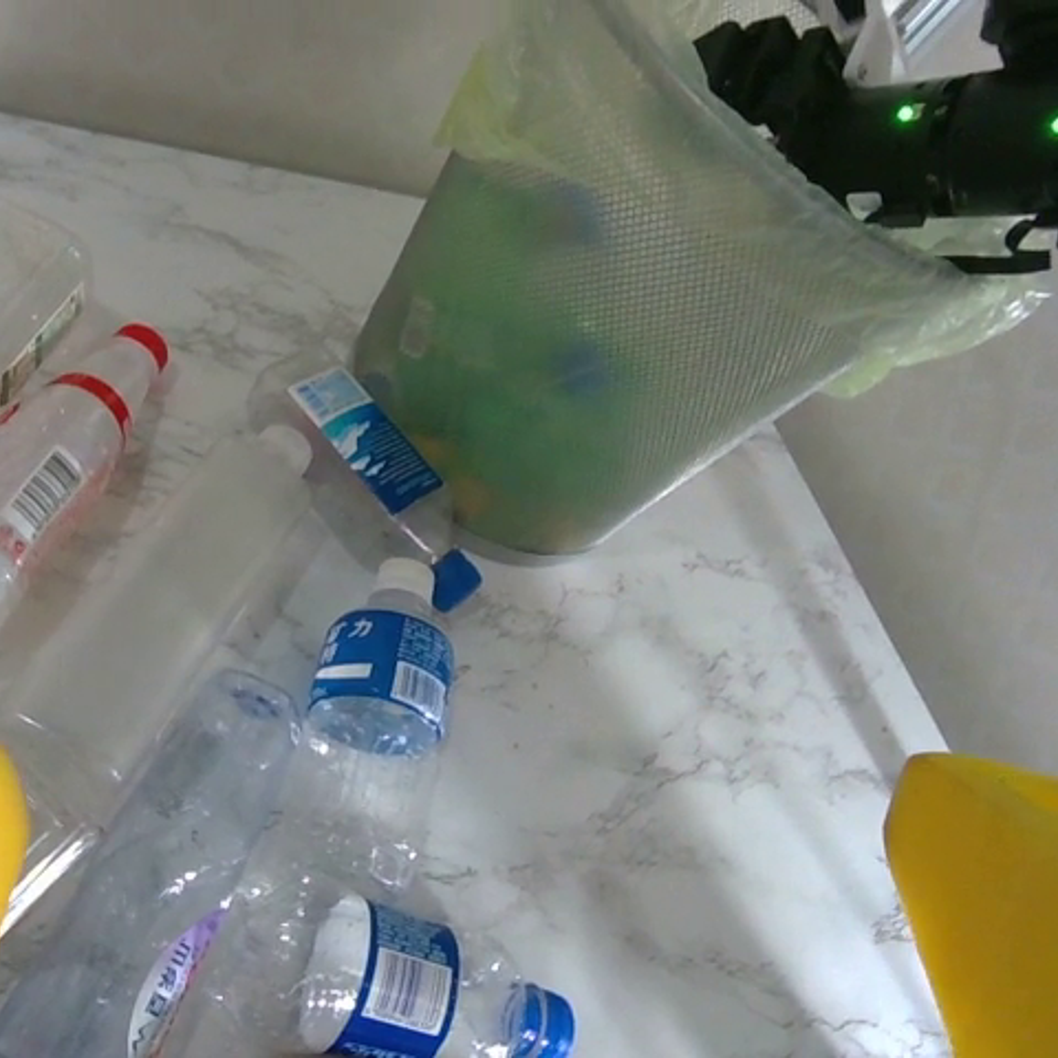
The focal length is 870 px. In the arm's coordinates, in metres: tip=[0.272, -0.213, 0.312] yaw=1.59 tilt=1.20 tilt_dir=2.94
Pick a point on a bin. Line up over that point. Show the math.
Bin: at (627, 331)
Spot straight below the gripper: (71, 1013)
Offset right in the picture ~ 0.143 m
Offset up in the picture ~ 0.256 m
Picture right, in the arm's axes = (cos(yaw), sin(yaw)) = (cos(1.59), sin(1.59)) = (-0.019, 1.000)
Picture up, in the arm's axes = (-sin(yaw), cos(yaw)) = (-1.000, -0.019)
Move = offset right * picture right + offset up * picture up = 0.143 * (-0.019, 1.000) + 0.256 * (-1.000, -0.019) = (-0.259, 0.138) m
Goal = tip + move = (0.272, -0.213) + (-0.259, 0.138) = (0.013, -0.075) m
Distance to move = sqrt((-0.259)**2 + 0.138**2) = 0.293 m
Lined up before the move (within 0.02 m)? 0.293 >= 0.02, so no
